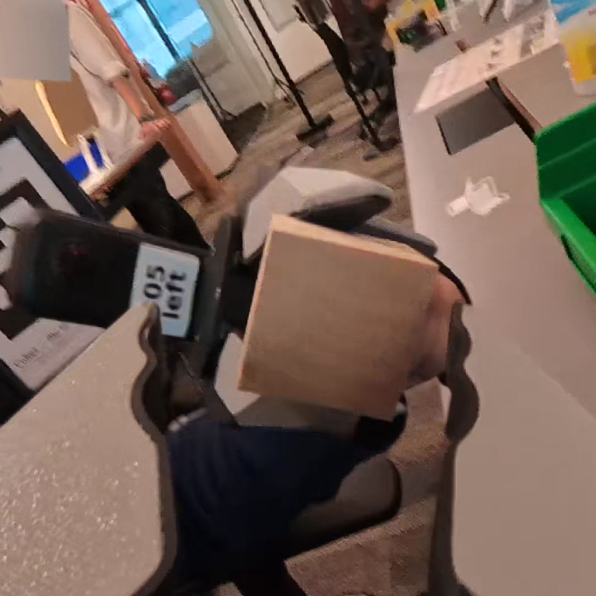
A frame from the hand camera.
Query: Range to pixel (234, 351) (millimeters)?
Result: Approximately 225 mm.
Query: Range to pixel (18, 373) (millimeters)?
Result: Approximately 813 mm.
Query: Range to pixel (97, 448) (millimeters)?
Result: Approximately 88 mm.
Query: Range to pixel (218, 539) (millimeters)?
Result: Approximately 431 mm.
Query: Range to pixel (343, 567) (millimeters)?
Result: Approximately 1368 mm.
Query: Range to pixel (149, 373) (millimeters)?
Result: Approximately 107 mm.
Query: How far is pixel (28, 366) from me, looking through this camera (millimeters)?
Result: Approximately 818 mm.
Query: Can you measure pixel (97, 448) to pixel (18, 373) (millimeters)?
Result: Approximately 804 mm.
